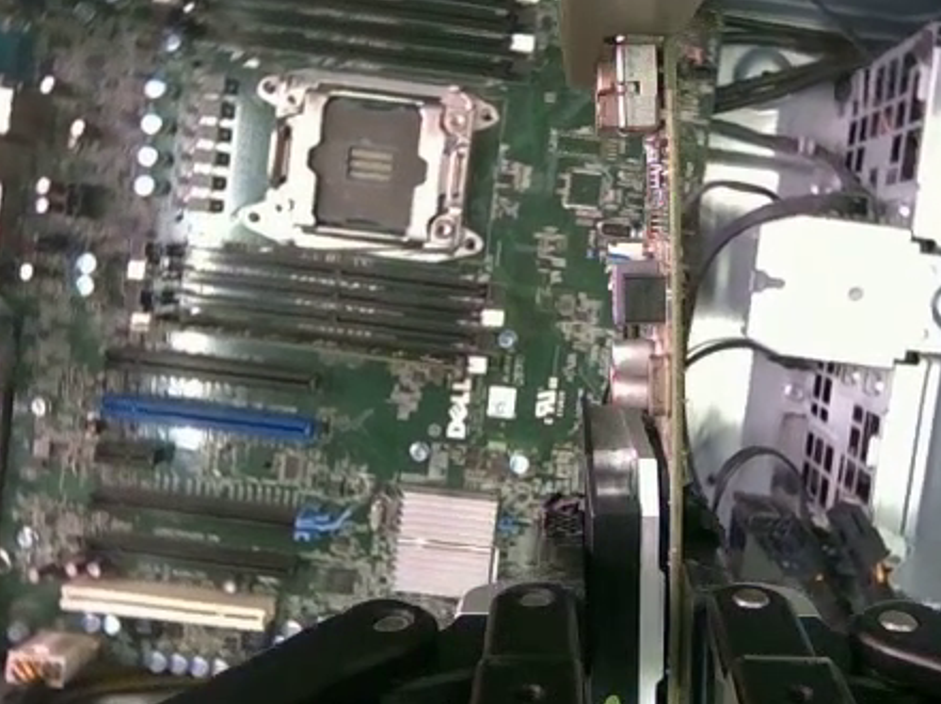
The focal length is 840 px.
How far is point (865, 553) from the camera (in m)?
0.279
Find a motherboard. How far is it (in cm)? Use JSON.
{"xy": [338, 250], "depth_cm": 36.0}
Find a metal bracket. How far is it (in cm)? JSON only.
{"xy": [878, 299], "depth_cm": 28.9}
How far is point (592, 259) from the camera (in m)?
0.366
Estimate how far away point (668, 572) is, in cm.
13.0
